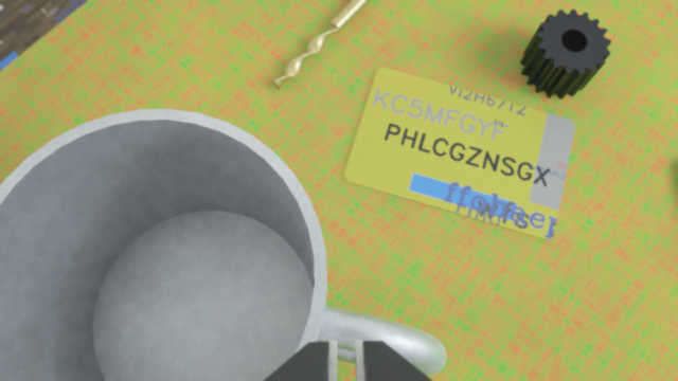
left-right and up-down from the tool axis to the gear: 8 cm right / 5 cm up.
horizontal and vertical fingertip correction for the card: 5 cm right / 2 cm up.
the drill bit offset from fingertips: 1 cm left / 6 cm up / 16 cm forward.
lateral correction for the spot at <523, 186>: 7 cm right.
